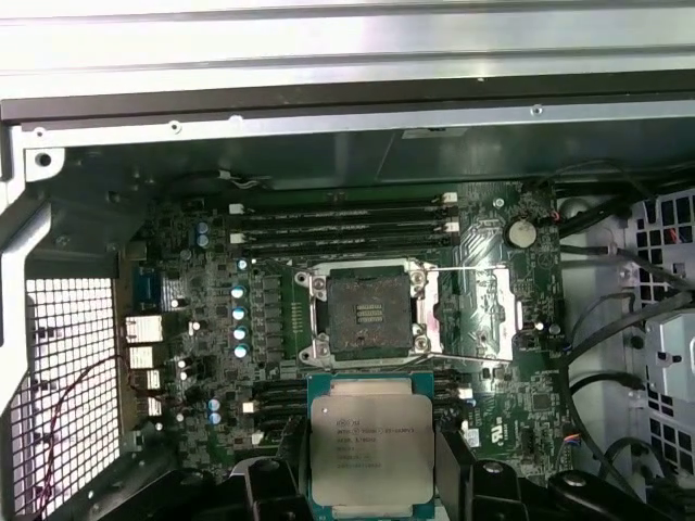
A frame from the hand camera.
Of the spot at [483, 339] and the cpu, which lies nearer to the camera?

the cpu

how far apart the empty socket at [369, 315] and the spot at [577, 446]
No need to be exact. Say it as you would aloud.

one hundred eighty-one millimetres

